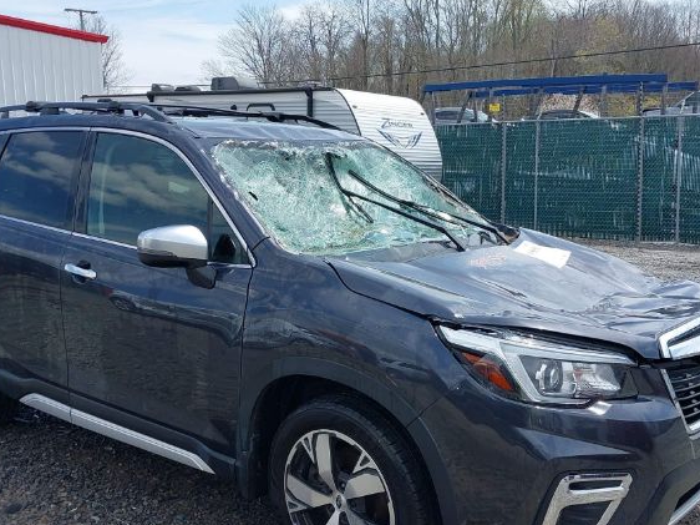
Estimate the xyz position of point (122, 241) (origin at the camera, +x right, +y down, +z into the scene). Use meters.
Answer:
(-1.06, -0.10, 3.91)

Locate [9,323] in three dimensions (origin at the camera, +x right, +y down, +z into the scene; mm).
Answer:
(-1799, 323, 4425)

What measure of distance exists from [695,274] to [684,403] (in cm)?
894

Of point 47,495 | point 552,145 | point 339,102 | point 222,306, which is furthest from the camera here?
point 552,145

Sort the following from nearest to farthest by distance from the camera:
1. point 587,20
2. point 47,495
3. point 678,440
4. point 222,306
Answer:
point 678,440 < point 222,306 < point 47,495 < point 587,20

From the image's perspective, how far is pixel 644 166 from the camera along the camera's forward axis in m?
14.6

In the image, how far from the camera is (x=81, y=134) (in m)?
4.31

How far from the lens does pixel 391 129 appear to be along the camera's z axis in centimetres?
1425

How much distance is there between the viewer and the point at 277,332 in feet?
10.6

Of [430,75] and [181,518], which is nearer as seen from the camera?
[181,518]

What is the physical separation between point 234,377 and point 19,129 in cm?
228

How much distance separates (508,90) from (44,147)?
20.4 meters

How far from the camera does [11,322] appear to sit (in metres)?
4.41

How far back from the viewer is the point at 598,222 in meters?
15.2

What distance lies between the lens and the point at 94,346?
155 inches

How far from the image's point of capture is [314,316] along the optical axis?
3137 millimetres

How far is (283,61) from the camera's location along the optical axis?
5282 cm

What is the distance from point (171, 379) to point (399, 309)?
1199 mm

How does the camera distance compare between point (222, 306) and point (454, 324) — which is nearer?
point (454, 324)

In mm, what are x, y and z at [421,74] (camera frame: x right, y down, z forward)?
(3835, -10039, 45392)

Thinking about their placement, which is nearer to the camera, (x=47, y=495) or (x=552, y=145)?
(x=47, y=495)

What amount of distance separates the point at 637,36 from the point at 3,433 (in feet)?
150

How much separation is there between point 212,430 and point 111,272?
906 mm
